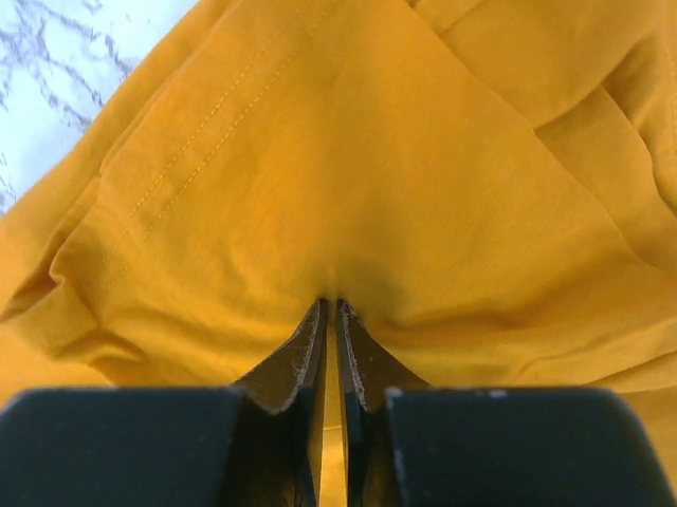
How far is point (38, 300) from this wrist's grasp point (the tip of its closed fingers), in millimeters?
107

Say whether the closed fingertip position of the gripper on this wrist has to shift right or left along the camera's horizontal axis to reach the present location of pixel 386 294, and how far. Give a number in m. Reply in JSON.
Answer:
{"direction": "right", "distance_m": 0.019}

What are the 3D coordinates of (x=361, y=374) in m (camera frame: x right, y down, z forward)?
(0.005, 0.024, 0.084)

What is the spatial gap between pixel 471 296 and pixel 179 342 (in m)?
0.106

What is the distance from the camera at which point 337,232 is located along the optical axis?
0.453ft

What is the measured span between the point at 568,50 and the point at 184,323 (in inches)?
6.04

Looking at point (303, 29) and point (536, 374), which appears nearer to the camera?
point (303, 29)

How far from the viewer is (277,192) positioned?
136 mm

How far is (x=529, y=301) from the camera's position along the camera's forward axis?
14.0cm

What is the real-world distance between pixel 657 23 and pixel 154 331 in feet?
0.612

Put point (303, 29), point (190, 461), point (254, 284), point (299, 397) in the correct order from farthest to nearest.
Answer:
point (254, 284), point (303, 29), point (299, 397), point (190, 461)

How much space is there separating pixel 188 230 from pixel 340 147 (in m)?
0.058

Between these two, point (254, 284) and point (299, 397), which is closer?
point (299, 397)

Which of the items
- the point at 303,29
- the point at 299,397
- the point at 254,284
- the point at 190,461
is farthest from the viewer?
the point at 254,284

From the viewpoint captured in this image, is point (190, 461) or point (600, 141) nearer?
point (190, 461)

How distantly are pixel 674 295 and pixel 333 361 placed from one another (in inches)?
4.42

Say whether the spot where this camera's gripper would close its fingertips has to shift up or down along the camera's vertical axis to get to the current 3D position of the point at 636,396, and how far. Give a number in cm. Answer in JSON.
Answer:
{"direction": "down", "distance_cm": 3.1}

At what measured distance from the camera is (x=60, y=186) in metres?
0.142

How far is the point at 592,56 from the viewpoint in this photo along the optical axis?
0.119 meters

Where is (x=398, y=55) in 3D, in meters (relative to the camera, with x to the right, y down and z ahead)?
(0.018, -0.059, 0.122)

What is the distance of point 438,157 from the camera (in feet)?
0.423

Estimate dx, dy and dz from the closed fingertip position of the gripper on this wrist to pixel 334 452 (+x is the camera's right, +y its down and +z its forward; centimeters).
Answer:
(0.1, 5.8, 1.3)

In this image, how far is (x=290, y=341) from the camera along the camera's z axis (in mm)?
105

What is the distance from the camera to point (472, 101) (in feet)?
0.409

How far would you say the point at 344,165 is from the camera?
0.132 m

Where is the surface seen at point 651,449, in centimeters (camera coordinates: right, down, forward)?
(2.4, 1.5, 3.1)

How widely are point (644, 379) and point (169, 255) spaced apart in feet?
0.560
